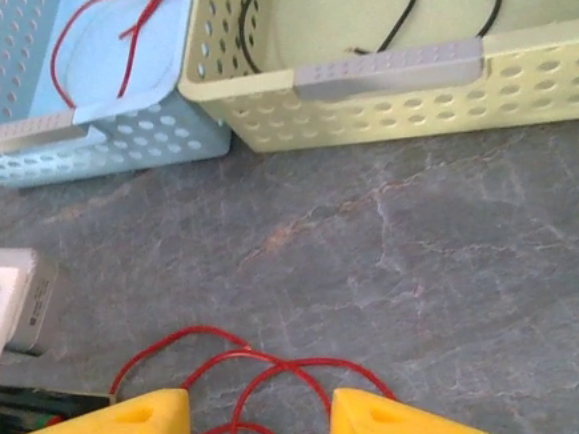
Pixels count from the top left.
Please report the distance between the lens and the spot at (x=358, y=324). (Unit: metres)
0.271
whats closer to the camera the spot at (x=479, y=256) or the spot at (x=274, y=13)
spot at (x=479, y=256)
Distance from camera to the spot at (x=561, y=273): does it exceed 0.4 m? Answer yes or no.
no
